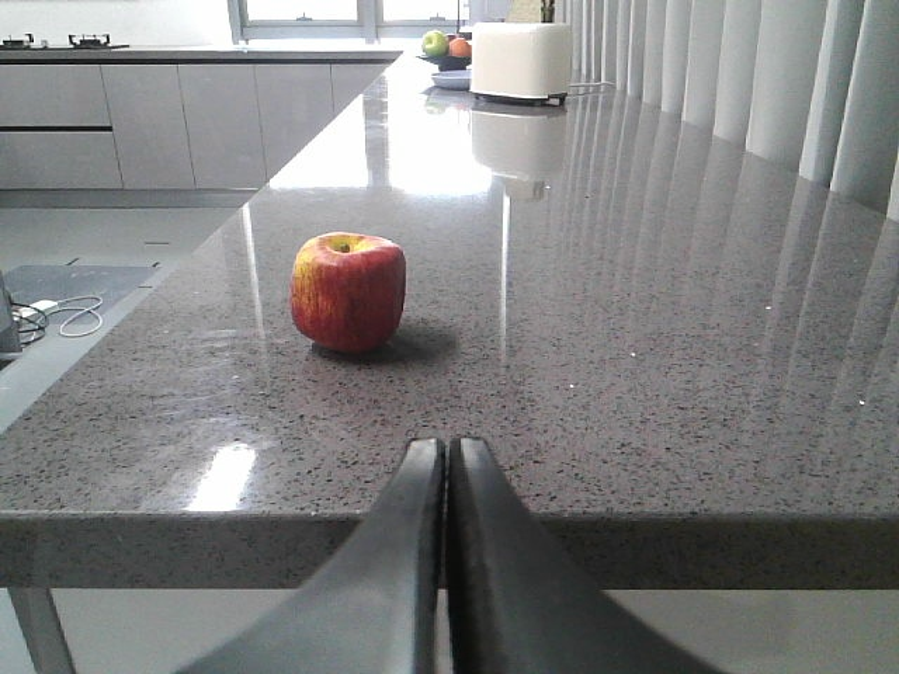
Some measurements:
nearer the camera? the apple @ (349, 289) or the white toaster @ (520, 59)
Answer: The apple.
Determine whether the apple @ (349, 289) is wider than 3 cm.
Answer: Yes.
